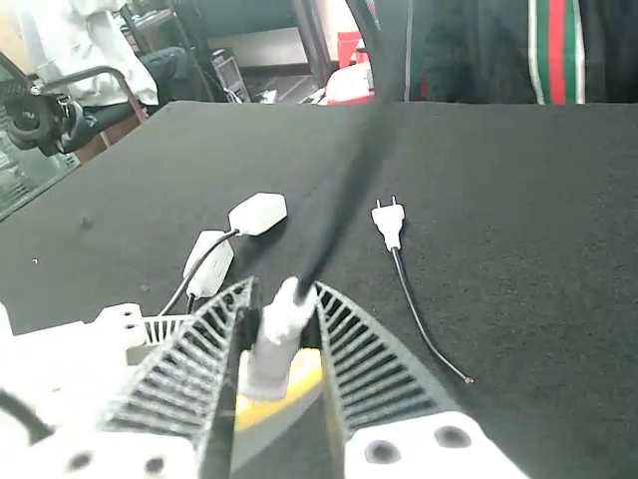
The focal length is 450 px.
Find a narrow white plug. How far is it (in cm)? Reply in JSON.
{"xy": [284, 319], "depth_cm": 11.2}
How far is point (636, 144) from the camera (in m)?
0.33
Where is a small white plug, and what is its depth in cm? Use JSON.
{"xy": [253, 217], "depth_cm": 37.0}
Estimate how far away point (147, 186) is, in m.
0.53
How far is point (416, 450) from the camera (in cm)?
7.5
